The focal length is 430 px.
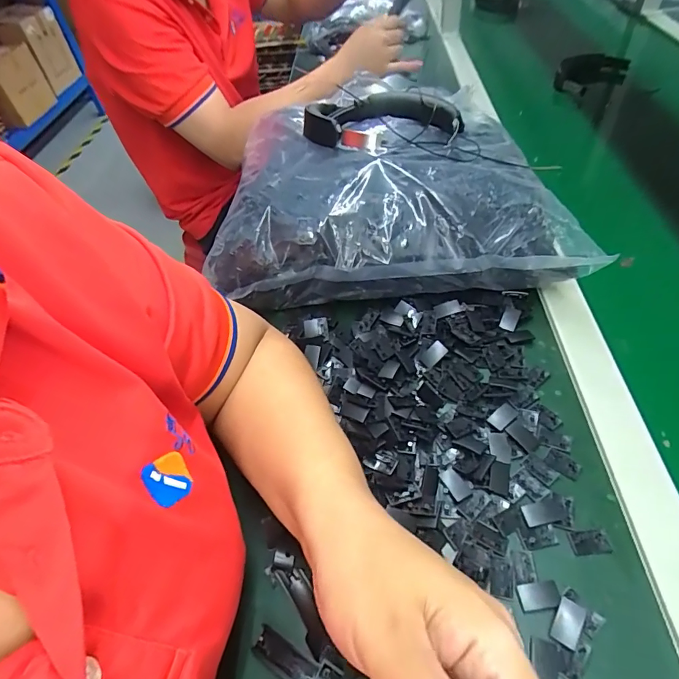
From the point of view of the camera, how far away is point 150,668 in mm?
186

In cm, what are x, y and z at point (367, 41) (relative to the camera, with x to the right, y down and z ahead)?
(5.4, -57.2, 82.1)

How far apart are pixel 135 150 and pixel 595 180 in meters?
1.081

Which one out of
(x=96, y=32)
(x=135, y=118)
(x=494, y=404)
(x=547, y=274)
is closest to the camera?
(x=494, y=404)

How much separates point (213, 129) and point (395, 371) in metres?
0.530

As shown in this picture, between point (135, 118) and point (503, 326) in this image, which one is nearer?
point (503, 326)

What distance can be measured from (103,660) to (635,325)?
53.8 centimetres

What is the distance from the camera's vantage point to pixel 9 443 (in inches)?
5.90

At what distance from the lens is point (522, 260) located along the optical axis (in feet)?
1.362

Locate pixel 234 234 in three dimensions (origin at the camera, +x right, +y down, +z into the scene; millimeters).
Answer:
(-105, -106, 429)

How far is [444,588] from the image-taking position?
0.530 feet

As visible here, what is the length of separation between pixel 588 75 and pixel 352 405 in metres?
0.894

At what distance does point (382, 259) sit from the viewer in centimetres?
42.8

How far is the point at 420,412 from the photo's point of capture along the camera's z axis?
15.01 inches

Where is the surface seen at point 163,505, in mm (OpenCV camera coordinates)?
(-87, 82, 211)

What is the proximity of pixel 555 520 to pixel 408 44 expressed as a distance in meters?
1.198

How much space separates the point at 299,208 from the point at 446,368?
0.210 m

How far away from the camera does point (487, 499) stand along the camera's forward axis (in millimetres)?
331

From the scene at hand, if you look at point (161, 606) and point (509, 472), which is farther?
point (509, 472)

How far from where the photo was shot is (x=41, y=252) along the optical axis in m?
0.183

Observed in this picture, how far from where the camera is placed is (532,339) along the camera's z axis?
423mm

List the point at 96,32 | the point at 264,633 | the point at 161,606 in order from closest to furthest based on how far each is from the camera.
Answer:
the point at 161,606
the point at 264,633
the point at 96,32

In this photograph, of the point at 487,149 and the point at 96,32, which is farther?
the point at 96,32
